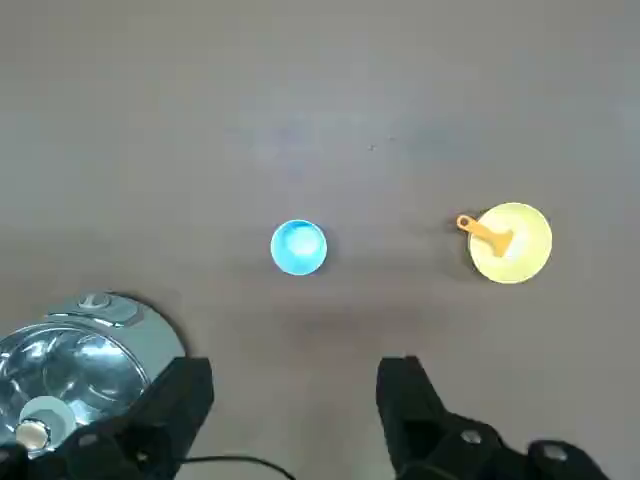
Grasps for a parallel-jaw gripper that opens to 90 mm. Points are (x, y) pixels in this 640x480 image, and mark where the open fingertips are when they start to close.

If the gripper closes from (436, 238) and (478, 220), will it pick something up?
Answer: No

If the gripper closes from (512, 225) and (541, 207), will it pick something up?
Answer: Yes

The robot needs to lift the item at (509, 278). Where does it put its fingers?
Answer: [[454, 242], [497, 224]]

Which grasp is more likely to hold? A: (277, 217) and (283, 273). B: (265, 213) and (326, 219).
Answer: A

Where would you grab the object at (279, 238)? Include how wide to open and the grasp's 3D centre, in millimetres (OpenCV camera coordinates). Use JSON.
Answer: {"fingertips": [[276, 227], [327, 254]], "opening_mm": 90, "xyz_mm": [-32, -5, 599]}

